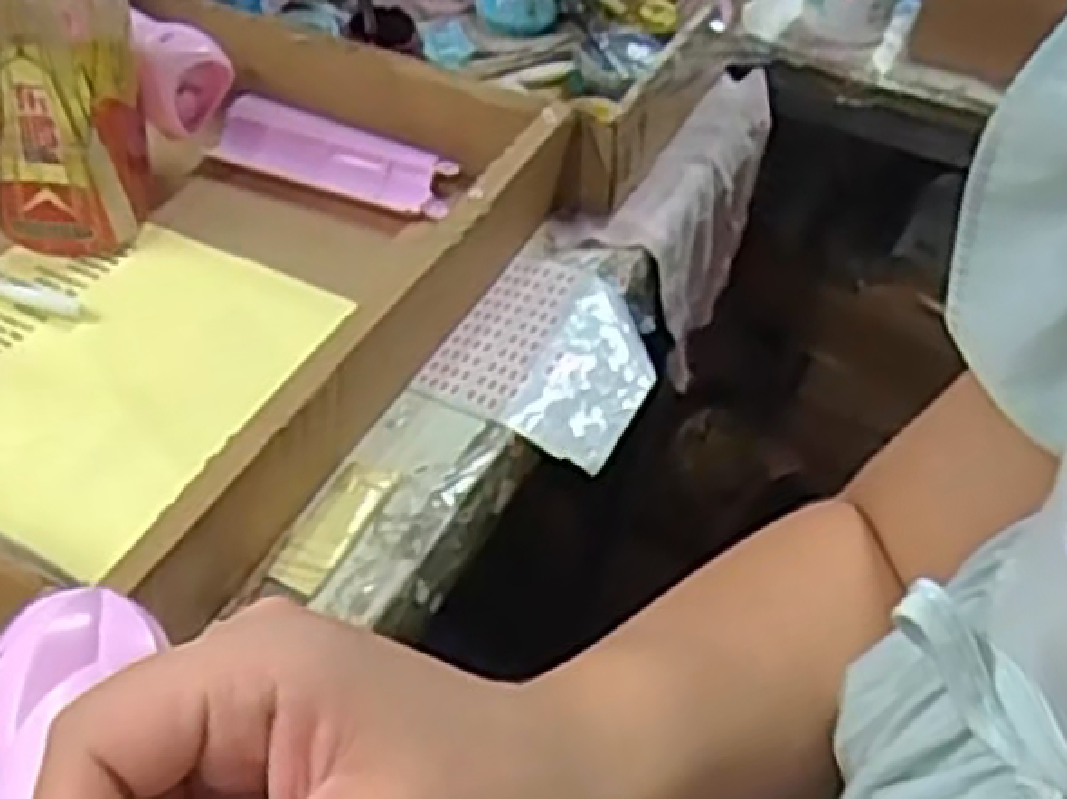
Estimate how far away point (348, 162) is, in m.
0.623
